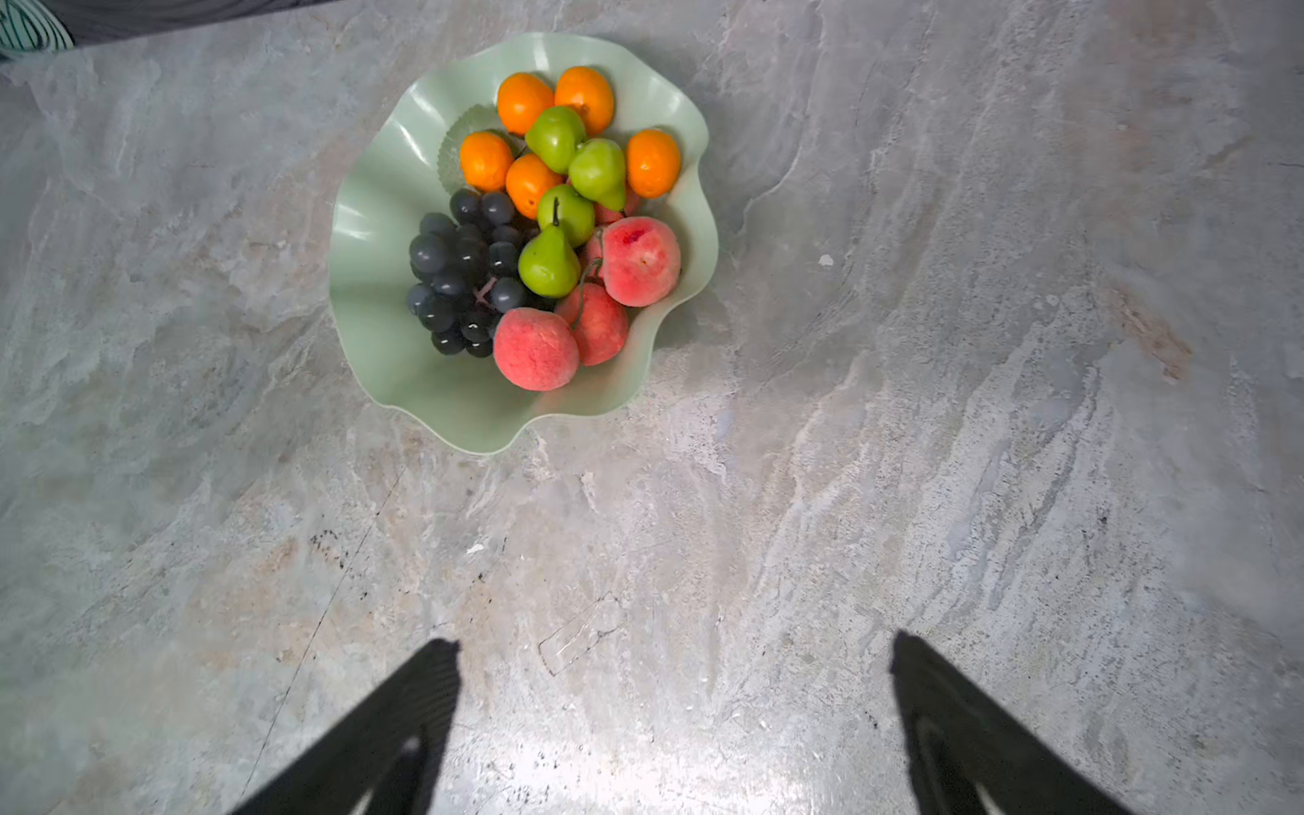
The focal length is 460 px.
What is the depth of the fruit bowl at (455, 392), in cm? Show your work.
Physical span ~ 21.7 cm
Edge pixels: (408, 413), (636, 58)
Apparent span = sqrt((636 - 408)**2 + (413 - 58)**2) = 422 px
Distance = focal length * physical span / apparent span = 460 * 21.7 / 422 = 23.7 cm
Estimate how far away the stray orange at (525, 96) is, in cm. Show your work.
Physical span ~ 3.1 cm
Edge pixels: (501, 120), (542, 80)
Apparent span = sqrt((542 - 501)**2 + (120 - 80)**2) = 57 px
Distance = focal length * physical span / apparent span = 460 * 3.1 / 57 = 25.0 cm
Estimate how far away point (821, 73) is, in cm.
30.3
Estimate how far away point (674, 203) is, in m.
0.244
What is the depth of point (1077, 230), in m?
0.258
